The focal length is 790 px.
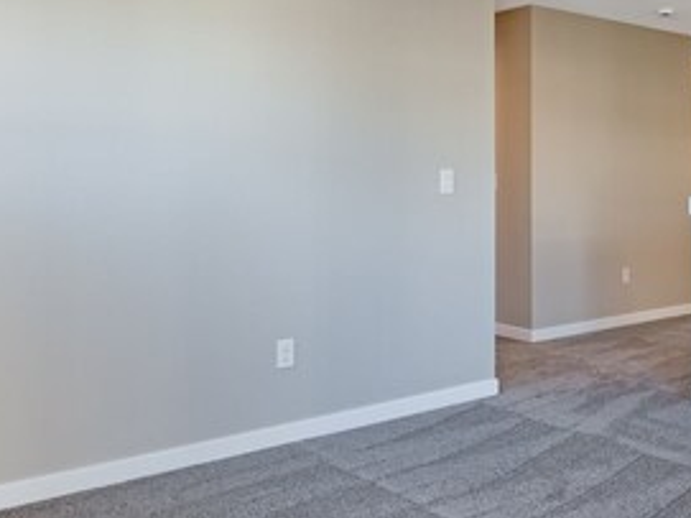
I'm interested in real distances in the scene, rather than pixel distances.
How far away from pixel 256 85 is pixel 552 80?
9.24 ft

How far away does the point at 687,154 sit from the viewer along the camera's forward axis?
644cm

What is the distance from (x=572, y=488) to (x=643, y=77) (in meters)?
4.23

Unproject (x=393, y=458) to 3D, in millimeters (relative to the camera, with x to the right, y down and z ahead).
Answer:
(234, 851, 3513)

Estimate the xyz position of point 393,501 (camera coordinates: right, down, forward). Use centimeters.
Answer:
(20, 90, 305)

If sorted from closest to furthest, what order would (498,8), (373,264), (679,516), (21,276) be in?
(679,516) → (21,276) → (373,264) → (498,8)

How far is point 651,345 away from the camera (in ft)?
17.6

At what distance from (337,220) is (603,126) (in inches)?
119

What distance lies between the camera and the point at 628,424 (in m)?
3.71

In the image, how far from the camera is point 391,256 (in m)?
4.04

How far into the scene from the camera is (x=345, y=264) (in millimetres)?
3913

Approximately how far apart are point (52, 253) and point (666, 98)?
16.4ft

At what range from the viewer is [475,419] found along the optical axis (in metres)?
3.96

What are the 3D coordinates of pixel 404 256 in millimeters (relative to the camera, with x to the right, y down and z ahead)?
(320, -19, 4079)

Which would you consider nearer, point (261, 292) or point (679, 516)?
point (679, 516)

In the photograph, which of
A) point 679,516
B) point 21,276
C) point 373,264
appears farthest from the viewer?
point 373,264

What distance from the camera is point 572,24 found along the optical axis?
5.70 metres

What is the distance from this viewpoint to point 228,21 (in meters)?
3.54

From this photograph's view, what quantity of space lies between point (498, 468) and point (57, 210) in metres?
2.01

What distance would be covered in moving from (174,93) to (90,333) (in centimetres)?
101

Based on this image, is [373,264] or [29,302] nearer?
[29,302]

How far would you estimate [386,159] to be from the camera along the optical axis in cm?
398

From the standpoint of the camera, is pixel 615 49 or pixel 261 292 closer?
pixel 261 292
